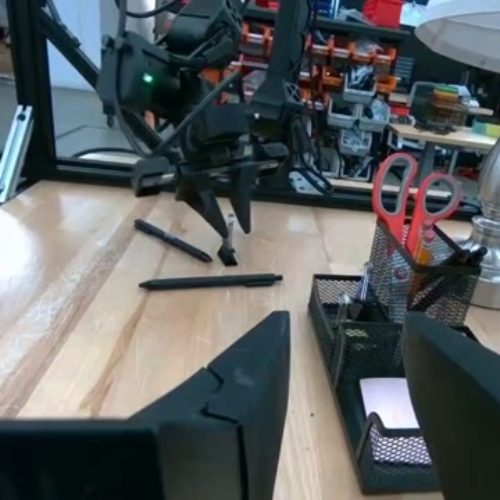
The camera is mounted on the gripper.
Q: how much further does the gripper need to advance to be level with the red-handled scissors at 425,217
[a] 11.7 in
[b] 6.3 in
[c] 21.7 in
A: [a] 11.7 in
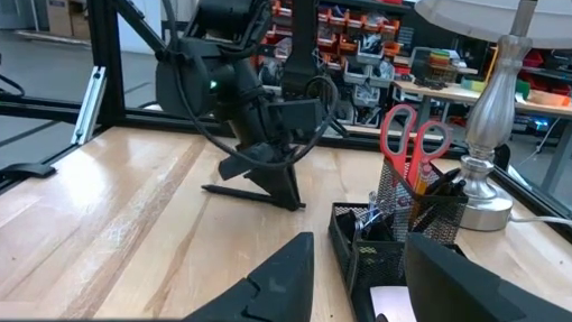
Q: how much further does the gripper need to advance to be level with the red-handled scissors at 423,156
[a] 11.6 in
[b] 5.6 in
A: [a] 11.6 in
